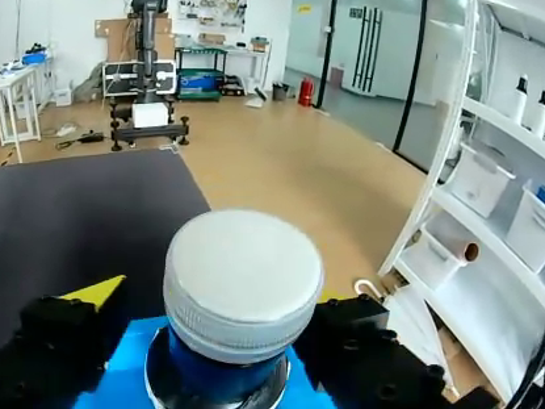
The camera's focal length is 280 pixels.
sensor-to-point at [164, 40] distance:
2.67 m
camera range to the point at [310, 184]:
2.16 m
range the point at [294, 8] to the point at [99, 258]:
4.89 m
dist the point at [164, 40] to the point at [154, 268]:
3.29 m
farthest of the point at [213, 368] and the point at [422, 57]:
the point at [422, 57]
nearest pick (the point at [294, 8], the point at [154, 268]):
the point at [154, 268]
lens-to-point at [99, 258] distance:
0.28 m
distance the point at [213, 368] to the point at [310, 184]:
2.13 m
